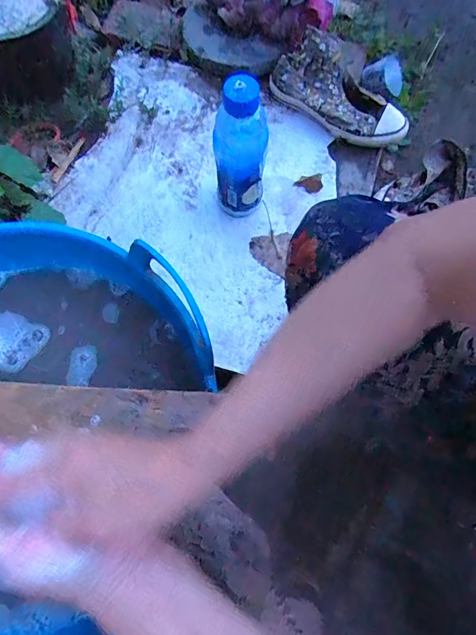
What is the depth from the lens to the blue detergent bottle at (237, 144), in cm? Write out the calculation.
Edge pixels: (240, 72), (240, 217)
Real span across the view ≈ 19.3 cm
Span in the image = 217 - 72 = 145 px
Focal length ≈ 400 px
Depth = focal length * real span / span in the image = 400 * 19.3 / 145 = 53.2 cm
